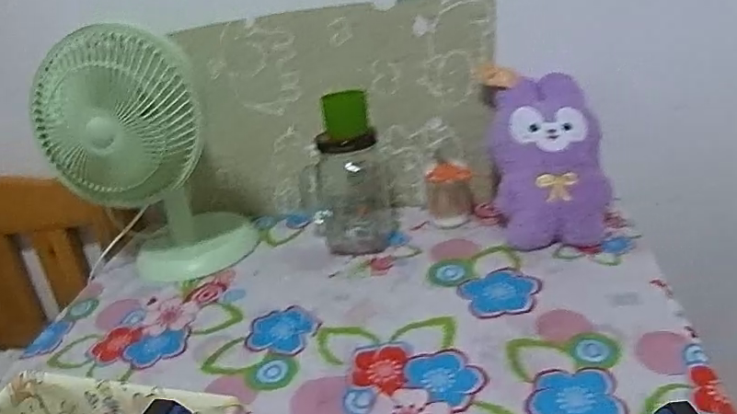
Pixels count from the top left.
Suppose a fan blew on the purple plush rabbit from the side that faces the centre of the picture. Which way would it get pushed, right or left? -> right
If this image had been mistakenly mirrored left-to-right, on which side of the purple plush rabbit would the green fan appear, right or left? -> right
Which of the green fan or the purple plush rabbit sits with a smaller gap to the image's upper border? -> the green fan
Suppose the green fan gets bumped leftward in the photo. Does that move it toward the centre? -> no
